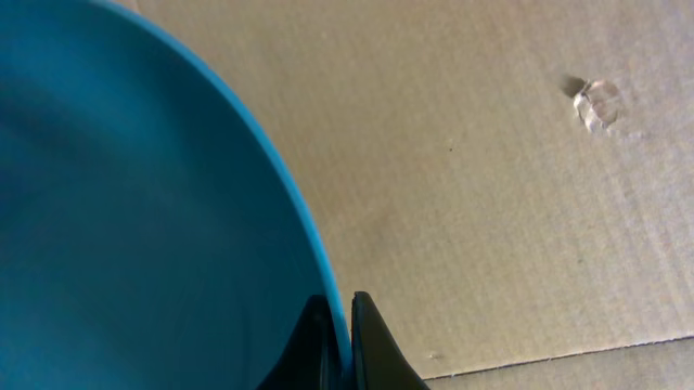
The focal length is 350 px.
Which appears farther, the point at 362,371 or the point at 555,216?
the point at 555,216

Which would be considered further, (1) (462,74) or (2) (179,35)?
(2) (179,35)

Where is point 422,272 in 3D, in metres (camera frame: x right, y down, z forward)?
(0.040, 0.040, 0.180)

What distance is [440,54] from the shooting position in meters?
0.156

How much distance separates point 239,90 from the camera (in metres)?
0.191

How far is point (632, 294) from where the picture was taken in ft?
0.500

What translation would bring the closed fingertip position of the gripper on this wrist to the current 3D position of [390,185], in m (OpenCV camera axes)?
(0.024, -0.039, 0.081)

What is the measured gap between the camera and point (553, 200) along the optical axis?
154 mm

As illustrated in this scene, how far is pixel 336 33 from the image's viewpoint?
0.169m

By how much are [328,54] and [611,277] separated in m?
0.165

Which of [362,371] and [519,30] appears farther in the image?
[519,30]

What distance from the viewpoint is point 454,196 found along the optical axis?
16.7 centimetres

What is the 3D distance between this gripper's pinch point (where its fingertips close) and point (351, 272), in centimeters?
9.8

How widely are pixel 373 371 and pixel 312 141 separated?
0.136 metres

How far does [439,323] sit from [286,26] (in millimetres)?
171

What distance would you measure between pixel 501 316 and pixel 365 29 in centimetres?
15.3

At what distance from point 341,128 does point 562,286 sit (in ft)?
0.419

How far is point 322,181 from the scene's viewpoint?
186 mm

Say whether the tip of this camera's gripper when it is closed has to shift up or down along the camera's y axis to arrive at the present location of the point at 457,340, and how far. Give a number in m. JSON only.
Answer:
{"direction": "down", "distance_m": 0.042}

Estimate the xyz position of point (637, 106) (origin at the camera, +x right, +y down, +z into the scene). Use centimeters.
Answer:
(11.7, -3.4, 13.9)

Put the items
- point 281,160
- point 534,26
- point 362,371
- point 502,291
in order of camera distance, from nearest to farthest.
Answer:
point 362,371 < point 534,26 < point 502,291 < point 281,160

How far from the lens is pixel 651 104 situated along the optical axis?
0.137 metres

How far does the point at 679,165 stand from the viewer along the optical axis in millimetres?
138

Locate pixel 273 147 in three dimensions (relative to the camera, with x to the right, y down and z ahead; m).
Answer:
(-0.038, -0.025, 0.191)

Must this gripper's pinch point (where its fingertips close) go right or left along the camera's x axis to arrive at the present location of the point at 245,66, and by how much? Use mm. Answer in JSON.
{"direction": "left", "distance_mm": 52}

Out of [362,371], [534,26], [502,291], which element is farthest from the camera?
[502,291]

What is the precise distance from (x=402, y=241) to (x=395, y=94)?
0.237 ft
